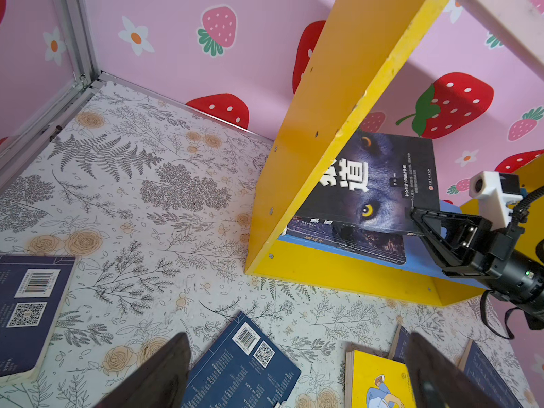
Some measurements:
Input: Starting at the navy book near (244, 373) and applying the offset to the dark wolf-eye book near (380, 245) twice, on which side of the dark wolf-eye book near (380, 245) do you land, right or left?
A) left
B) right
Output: B
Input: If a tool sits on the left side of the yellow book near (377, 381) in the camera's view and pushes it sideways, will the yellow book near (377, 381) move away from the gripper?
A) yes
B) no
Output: A
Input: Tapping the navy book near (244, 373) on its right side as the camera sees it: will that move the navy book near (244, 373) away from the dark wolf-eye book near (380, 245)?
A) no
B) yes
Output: B
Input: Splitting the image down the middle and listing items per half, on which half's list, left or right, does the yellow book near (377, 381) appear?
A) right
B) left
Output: A
